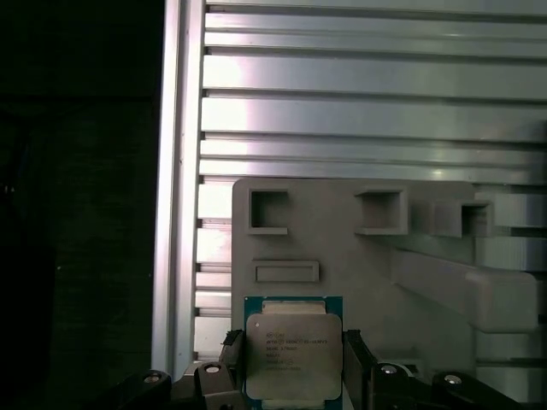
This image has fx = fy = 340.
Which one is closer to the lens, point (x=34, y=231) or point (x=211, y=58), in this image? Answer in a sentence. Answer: The nearer one is point (x=211, y=58).
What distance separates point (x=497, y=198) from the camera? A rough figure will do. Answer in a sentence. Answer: It's about 31cm away.
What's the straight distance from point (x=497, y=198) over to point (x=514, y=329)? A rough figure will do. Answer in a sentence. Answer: It comes to 19cm.
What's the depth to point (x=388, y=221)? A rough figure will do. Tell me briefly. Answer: About 29cm from the camera.
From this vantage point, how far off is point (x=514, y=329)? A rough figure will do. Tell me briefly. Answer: Close to 16cm.
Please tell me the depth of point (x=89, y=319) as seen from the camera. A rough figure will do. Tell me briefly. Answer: Close to 113cm.
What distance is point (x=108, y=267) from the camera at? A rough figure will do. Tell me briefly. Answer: Maybe 113cm.
